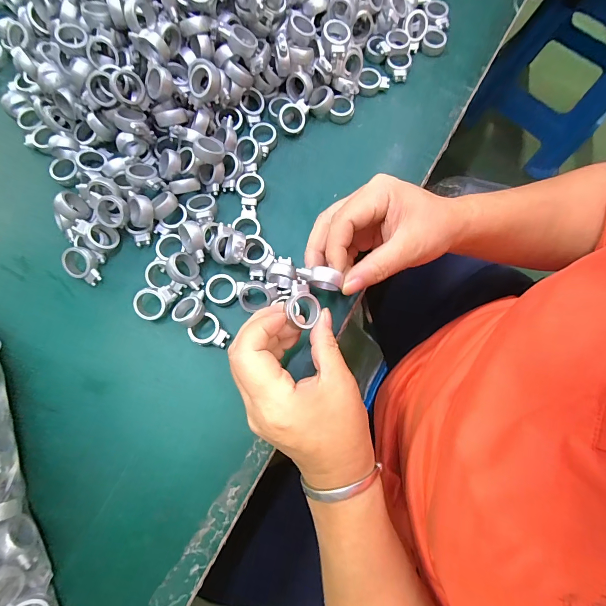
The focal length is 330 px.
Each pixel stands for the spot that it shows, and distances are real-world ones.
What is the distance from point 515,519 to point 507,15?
47.6cm

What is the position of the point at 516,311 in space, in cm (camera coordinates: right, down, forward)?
(15.4, 0.6, 23.6)

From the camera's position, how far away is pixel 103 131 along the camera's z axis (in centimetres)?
29.7

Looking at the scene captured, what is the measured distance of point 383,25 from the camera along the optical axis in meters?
0.335

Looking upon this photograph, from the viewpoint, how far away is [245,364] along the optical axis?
17.9 centimetres

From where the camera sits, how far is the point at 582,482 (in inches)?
6.03

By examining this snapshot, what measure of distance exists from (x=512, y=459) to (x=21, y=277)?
39.1cm

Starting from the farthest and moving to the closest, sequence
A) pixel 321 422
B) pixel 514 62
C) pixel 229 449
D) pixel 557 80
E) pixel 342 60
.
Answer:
pixel 557 80 > pixel 514 62 > pixel 342 60 > pixel 229 449 > pixel 321 422

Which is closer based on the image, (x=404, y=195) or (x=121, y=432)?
(x=404, y=195)

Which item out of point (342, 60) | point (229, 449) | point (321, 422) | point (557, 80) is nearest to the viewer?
point (321, 422)

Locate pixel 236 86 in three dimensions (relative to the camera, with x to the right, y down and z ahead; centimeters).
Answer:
(-6.1, -19.9, 30.2)

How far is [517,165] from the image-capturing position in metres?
1.065

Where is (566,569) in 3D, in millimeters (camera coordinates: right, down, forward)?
(106, 108, 132)

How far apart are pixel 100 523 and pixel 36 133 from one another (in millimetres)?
347

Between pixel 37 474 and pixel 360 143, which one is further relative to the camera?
pixel 360 143

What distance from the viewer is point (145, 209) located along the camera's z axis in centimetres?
27.6

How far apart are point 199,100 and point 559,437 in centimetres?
35.2

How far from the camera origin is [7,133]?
322mm

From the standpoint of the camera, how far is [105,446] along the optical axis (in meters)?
0.254

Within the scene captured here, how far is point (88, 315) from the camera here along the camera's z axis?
0.920 feet

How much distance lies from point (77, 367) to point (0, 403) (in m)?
0.050

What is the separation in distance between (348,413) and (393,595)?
10.5cm

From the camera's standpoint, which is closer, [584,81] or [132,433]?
[132,433]
